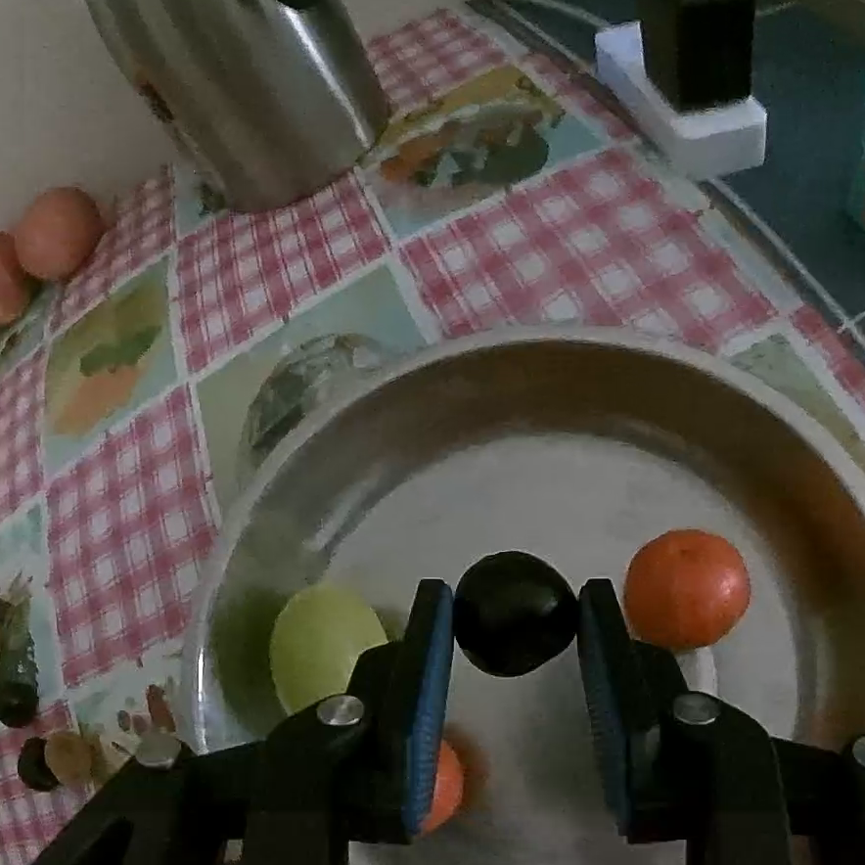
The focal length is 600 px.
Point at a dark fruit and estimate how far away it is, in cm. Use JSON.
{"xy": [517, 614], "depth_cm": 11.8}
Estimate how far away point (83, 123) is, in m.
0.329
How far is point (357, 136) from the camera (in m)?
0.308
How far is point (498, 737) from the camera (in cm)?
18.0
